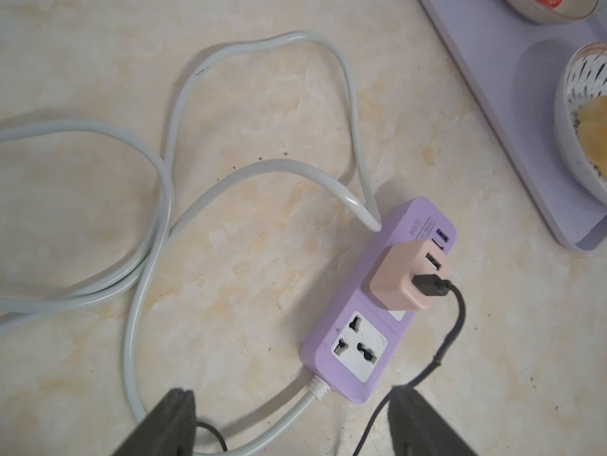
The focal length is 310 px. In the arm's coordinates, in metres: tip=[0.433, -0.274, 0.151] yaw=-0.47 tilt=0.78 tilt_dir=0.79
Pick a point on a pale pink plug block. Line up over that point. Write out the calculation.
Pale pink plug block: pixel (413, 258)
Going straight down, the gripper lands at: (223, 337)
Offset right in the image: about 0.115 m
Offset up in the image: about 0.047 m
Image right, in the arm's axes = (cos(yaw), sin(yaw)) = (cos(-0.47), sin(-0.47)) = (0.892, -0.453)
Image up, in the arm's axes = (-sin(yaw), cos(yaw)) = (0.453, 0.892)
Move = offset right * image right + offset up * image up = 0.115 * (0.892, -0.453) + 0.047 * (0.453, 0.892) = (0.124, -0.010) m
Target = tip + move = (0.433, -0.274) + (0.124, -0.010) = (0.557, -0.284) m
Length of the move = sqrt(0.124^2 + (-0.010)^2) = 0.124 m
Lined up to begin with (within 0.02 m)? 0.124 >= 0.02, so no
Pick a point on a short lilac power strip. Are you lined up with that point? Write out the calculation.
Short lilac power strip: pixel (348, 347)
Going straight down, the gripper lands at: (223, 337)
Offset right in the image: about 0.083 m
Offset up in the image: about -0.007 m
Image right, in the arm's axes = (cos(yaw), sin(yaw)) = (cos(-0.47), sin(-0.47)) = (0.892, -0.453)
Image up, in the arm's axes = (-sin(yaw), cos(yaw)) = (0.453, 0.892)
Move = offset right * image right + offset up * image up = 0.083 * (0.892, -0.453) + (-0.007) * (0.453, 0.892) = (0.071, -0.044) m
Target = tip + move = (0.433, -0.274) + (0.071, -0.044) = (0.504, -0.318) m
Length of the move = sqrt(0.071^2 + (-0.044)^2) = 0.084 m
Lined up (within 0.02 m)? 0.084 >= 0.02, so no
